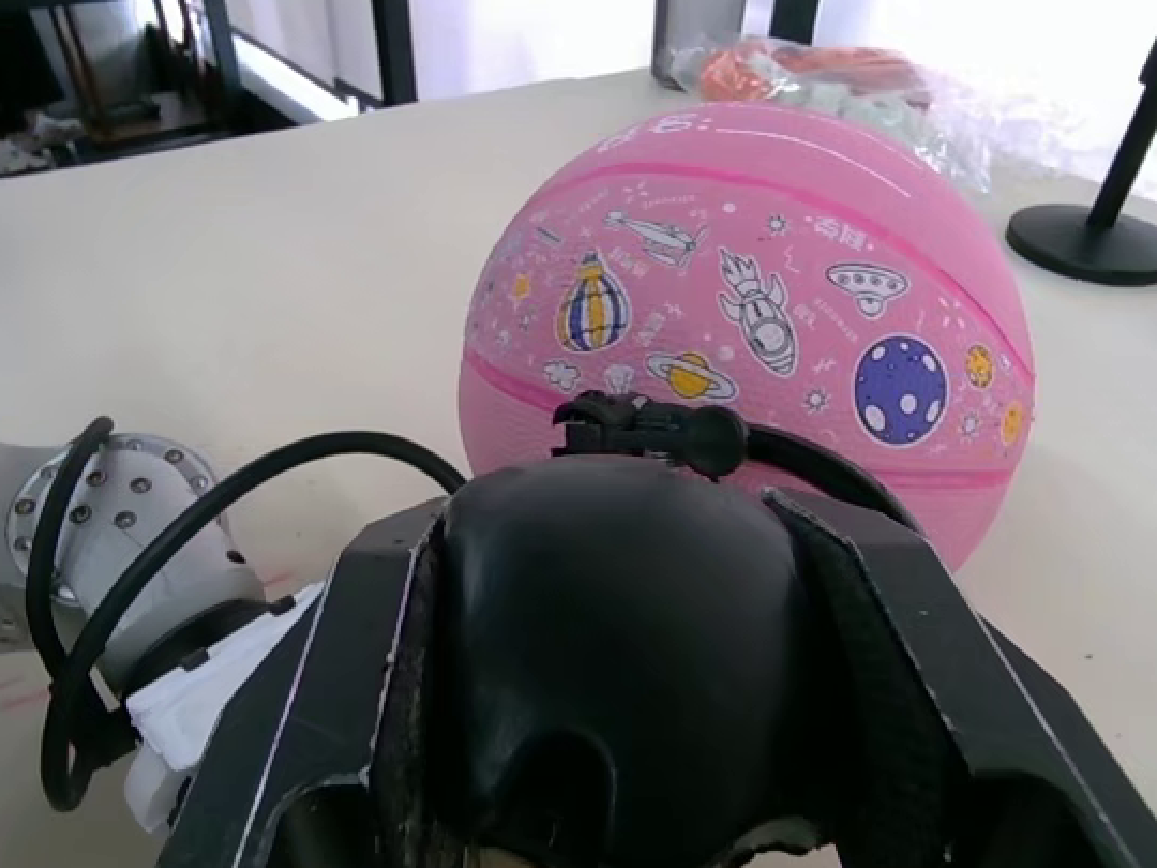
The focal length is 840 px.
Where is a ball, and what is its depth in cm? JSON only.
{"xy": [770, 262], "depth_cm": 20.9}
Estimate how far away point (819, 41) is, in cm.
94.4
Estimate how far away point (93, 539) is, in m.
0.228
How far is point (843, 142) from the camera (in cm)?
22.6
